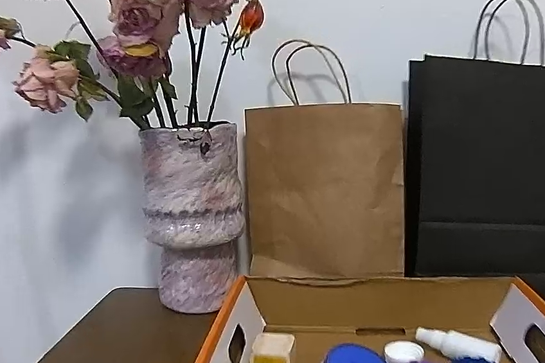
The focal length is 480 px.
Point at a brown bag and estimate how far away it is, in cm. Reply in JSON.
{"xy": [324, 175], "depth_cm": 60.3}
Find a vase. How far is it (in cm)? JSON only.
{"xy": [192, 183], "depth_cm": 55.6}
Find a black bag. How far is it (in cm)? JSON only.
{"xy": [503, 142], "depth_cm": 52.5}
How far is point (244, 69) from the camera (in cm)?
63.2
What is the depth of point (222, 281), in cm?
62.3
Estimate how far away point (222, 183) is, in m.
0.57
